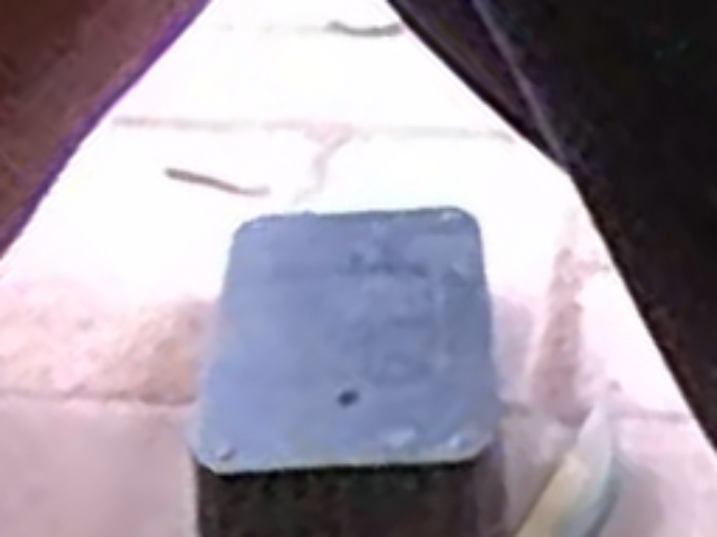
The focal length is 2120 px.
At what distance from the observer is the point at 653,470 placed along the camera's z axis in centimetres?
58.6

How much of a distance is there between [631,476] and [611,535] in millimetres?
26

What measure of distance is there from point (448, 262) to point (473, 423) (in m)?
0.099

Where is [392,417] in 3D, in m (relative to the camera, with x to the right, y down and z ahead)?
(0.009, 0.039, 0.557)

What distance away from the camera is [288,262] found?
2.145 feet

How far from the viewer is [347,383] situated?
0.576 metres

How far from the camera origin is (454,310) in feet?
2.018

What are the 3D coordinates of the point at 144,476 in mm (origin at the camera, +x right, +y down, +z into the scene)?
(-62, 60, 618)

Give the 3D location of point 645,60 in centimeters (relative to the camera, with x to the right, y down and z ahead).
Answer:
(3.8, -2.8, 28.4)

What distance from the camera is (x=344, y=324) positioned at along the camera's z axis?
61.2 centimetres

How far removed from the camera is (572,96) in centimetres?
27.9

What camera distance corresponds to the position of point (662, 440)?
0.598 meters

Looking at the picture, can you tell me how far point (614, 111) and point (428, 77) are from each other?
530 mm

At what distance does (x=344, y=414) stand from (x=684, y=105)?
28.5cm

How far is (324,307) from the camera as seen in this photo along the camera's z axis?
2.046 feet

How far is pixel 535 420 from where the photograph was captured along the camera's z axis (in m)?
0.618
